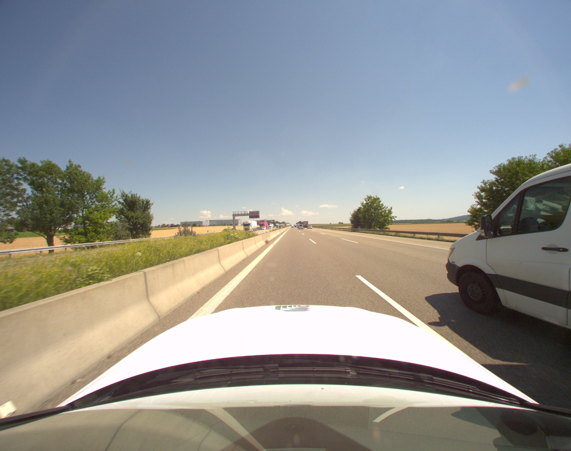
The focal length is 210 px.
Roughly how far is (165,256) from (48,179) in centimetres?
3121

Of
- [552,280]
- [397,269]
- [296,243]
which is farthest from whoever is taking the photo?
[296,243]

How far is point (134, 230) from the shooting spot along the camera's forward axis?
33.6 m

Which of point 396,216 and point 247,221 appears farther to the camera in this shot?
point 247,221

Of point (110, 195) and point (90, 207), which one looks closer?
point (90, 207)

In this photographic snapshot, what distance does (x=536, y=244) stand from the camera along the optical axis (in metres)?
2.81

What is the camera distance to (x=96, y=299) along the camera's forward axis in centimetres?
262

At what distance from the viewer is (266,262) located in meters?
9.08

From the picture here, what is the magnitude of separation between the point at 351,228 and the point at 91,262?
49.4 m

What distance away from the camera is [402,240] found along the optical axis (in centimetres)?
2063

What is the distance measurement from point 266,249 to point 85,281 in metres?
10.8

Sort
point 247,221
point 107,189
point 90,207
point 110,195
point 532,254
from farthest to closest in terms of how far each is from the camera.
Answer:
point 247,221, point 110,195, point 107,189, point 90,207, point 532,254

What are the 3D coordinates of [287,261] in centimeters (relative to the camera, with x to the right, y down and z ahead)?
(-9, 156, 908)

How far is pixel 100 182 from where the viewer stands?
87.9ft

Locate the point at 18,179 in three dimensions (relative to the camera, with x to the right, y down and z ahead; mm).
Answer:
(-25893, -4232, 20394)

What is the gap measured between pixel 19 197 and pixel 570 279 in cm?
3592

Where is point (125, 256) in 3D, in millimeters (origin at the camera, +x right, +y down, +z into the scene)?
(-3605, 706, 4682)

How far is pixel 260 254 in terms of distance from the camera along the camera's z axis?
1134 centimetres

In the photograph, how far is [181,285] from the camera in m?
4.53

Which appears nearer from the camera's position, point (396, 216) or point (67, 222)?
point (67, 222)

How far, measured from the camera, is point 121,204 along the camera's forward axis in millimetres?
33737

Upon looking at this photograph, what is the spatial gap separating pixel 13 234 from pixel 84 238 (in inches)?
256

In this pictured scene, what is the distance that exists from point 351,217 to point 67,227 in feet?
181
